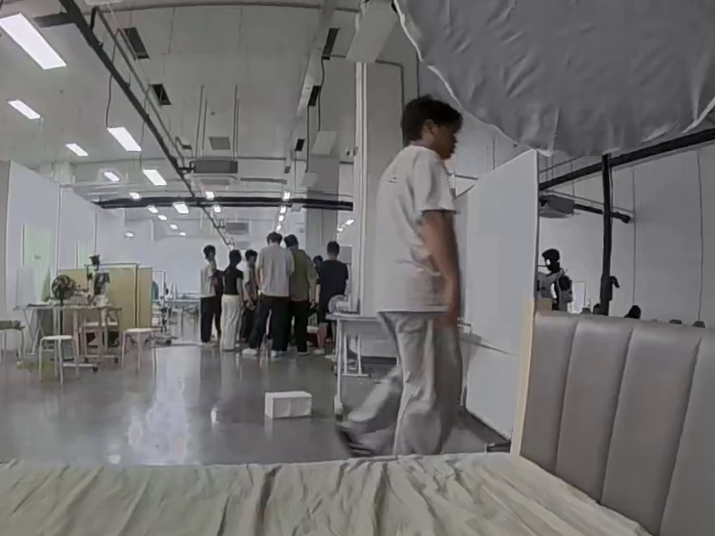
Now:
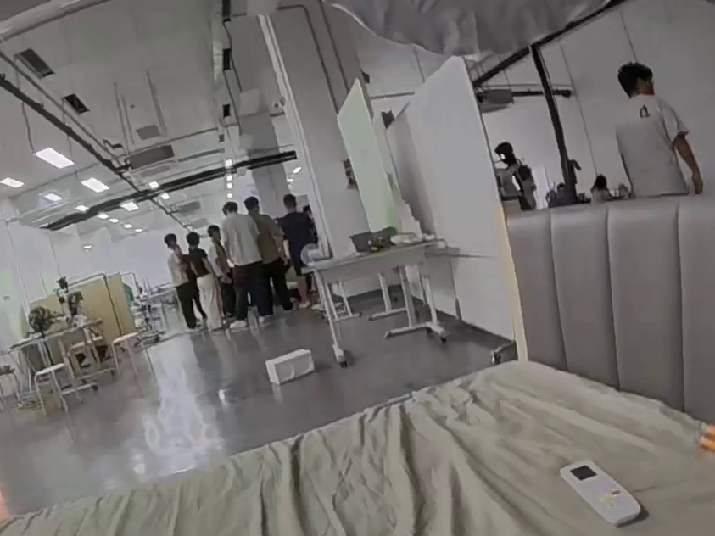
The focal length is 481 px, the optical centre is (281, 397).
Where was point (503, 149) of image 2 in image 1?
[550, 255]
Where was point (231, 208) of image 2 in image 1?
[274, 238]
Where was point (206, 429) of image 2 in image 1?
[189, 440]
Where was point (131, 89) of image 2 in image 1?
[217, 97]
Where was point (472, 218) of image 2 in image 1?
[502, 313]
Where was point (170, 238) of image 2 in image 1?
[209, 250]
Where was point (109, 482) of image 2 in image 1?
[81, 459]
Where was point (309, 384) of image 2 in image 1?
[300, 427]
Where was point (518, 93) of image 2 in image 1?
[580, 206]
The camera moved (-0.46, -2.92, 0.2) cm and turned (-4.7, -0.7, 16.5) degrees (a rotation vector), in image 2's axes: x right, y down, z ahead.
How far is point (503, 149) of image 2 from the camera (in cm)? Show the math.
In image 1: (550, 255)
Lens distortion: too large to triangulate
Depth ~ 453.2 cm
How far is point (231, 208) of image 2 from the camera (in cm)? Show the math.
In image 1: (274, 238)
Lens distortion: too large to triangulate
Depth ~ 641.8 cm
